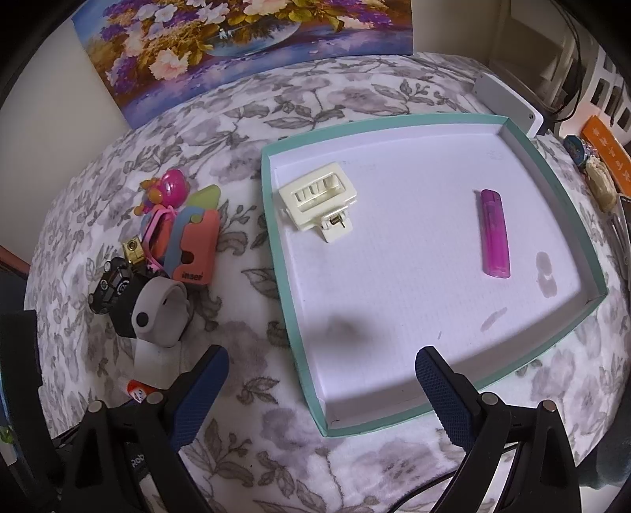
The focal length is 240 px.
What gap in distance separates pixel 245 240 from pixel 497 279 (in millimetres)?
212

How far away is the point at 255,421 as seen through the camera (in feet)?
0.50

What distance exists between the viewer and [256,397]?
0.16 m

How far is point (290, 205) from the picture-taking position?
0.547 feet

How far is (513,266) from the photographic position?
156mm

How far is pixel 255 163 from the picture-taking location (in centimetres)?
22.4

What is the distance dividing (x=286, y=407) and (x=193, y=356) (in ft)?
0.28

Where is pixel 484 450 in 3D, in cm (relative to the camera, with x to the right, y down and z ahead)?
(4.5, 4.7, 4.2)

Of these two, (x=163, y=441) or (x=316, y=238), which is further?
(x=316, y=238)

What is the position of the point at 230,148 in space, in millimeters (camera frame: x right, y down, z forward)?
(-103, -149, 238)

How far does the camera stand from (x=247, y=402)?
158mm

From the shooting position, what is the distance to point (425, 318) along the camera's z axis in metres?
0.16

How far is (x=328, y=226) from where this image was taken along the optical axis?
0.558 ft

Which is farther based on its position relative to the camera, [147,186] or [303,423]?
[147,186]

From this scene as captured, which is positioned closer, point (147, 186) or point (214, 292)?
point (214, 292)

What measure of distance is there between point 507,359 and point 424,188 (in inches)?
6.20

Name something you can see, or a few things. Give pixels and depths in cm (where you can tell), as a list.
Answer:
- flower painting (245, 47)
- cream hair clip (320, 197): 17.2 cm
- teal tray (388, 368): 15.1 cm
- purple lighter (495, 233): 15.8 cm

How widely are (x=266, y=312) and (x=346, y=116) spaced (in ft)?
0.75
